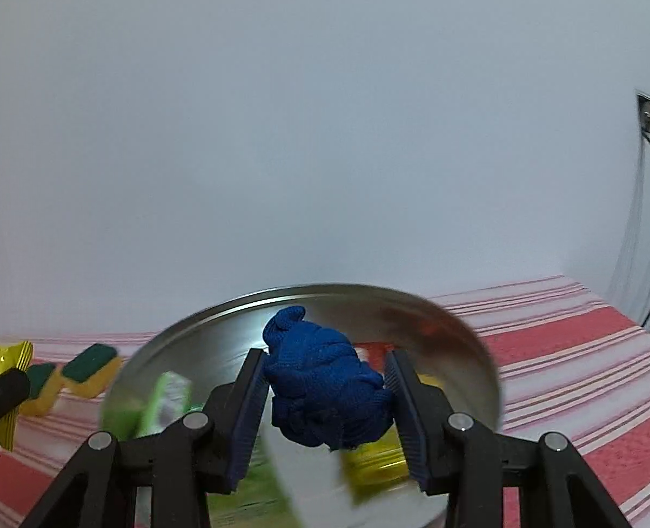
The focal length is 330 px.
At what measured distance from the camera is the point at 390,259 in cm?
38.8

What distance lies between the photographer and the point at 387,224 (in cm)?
37.4

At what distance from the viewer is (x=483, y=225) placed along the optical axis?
0.381 meters

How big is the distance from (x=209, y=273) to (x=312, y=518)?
295 millimetres

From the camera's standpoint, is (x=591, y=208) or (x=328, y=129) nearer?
(x=328, y=129)

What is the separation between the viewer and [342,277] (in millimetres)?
391

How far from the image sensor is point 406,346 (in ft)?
0.896

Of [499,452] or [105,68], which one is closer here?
[499,452]

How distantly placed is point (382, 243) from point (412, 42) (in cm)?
23.9

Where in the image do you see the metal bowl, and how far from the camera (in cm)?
(461, 332), 22.1 cm

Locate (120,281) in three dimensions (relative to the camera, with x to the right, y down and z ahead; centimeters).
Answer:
(-26.7, 2.2, 37.7)

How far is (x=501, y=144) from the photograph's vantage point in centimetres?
34.7

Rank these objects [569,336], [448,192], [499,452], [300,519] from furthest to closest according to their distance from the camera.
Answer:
[448,192], [569,336], [300,519], [499,452]

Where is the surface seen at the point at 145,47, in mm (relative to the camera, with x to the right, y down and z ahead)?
(-206, -249, 280)

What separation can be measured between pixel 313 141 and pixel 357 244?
126 mm

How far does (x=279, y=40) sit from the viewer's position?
11.57 inches

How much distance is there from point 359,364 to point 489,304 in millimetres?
324

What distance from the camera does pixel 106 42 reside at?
0.269 meters
